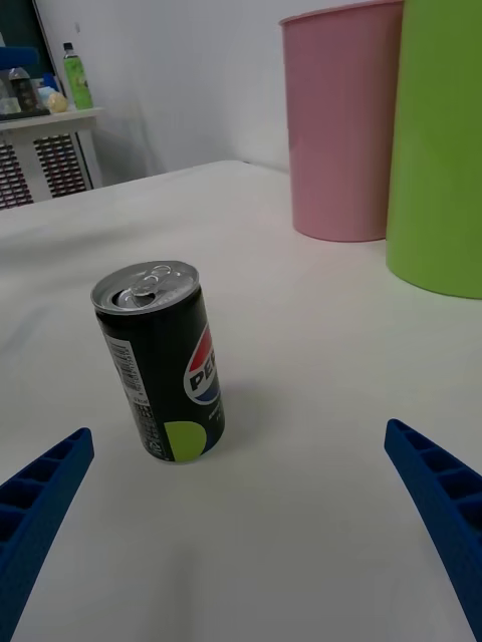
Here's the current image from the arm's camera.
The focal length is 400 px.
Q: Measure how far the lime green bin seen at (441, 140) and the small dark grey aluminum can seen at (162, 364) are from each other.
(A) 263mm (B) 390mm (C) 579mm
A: A
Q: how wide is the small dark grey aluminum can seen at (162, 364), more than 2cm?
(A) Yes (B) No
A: A
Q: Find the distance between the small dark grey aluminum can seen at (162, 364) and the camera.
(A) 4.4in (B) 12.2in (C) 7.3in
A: C
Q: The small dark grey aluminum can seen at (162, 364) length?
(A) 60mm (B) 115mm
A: B
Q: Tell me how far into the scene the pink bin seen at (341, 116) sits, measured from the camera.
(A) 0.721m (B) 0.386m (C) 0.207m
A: B
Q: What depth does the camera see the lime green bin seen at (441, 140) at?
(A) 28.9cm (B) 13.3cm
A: A
